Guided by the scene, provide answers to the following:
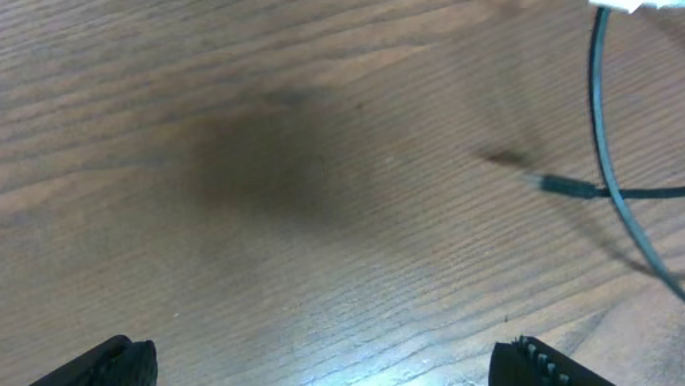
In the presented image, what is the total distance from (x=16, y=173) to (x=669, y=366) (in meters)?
0.376

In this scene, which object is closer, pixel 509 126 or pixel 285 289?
pixel 285 289

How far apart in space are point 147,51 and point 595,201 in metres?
0.275

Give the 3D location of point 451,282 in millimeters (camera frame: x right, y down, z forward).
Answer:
(59, 49, 241)

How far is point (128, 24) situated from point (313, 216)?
0.526 ft

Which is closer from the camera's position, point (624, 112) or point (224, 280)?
point (224, 280)

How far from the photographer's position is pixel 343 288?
0.237m

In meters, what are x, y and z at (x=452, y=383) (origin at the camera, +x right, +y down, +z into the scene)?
(0.058, 0.101, 0.231)

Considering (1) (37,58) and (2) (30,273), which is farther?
(1) (37,58)

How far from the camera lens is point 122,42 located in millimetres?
257

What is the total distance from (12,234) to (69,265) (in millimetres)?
37

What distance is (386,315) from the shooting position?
0.773 feet

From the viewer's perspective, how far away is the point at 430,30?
27.0cm

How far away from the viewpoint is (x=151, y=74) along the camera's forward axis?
0.834 ft

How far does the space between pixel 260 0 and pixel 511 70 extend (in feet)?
0.515

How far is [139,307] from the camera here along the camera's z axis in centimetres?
22.8

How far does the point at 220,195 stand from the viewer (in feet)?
0.797

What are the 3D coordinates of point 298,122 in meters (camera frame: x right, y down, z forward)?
(-0.026, -0.041, 0.254)

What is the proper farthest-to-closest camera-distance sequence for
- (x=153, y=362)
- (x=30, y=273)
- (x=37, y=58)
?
(x=37, y=58)
(x=30, y=273)
(x=153, y=362)

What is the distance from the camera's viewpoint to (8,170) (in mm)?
238

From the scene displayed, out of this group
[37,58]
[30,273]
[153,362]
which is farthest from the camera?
[37,58]

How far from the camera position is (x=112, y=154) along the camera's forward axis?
0.799ft

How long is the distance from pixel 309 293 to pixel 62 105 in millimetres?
179
